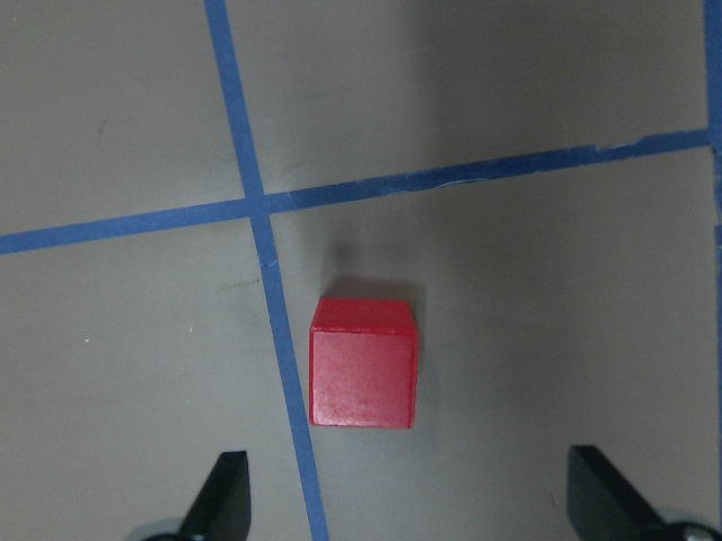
- please estimate depth for the red block
I need it in inches. Return JSON.
- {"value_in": 9.2}
- Would you mind estimating how wide the red block is, in inches? Return JSON.
- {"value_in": 1.9}
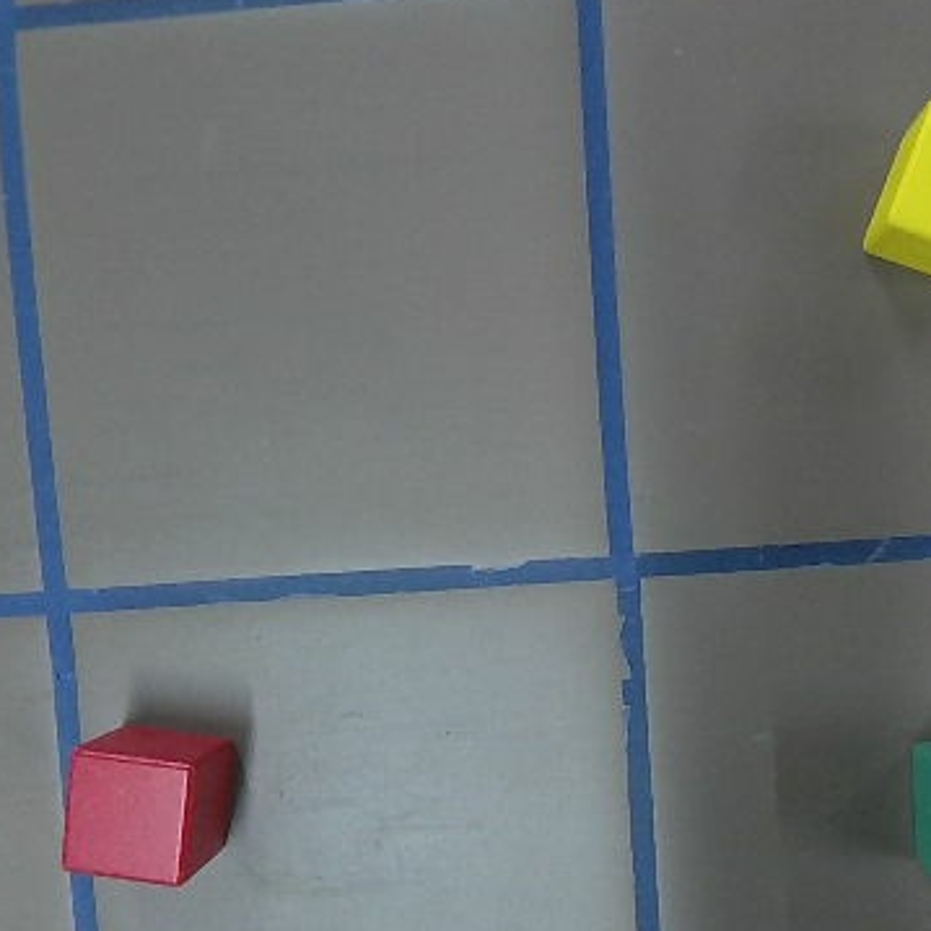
- please estimate depth for the red block
I need it in inches. Return JSON.
- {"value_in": 18.1}
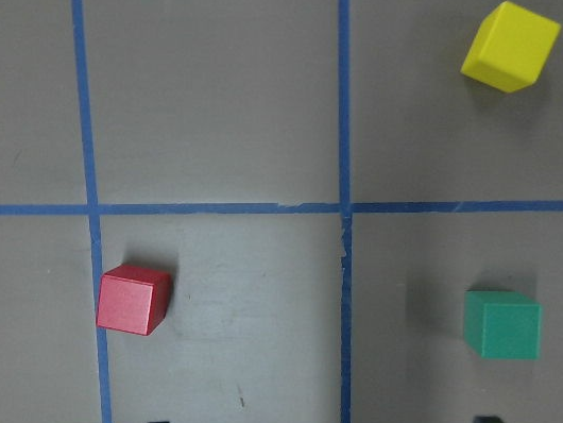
- please estimate depth for the red block
I need it in inches. Return JSON.
- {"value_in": 16.9}
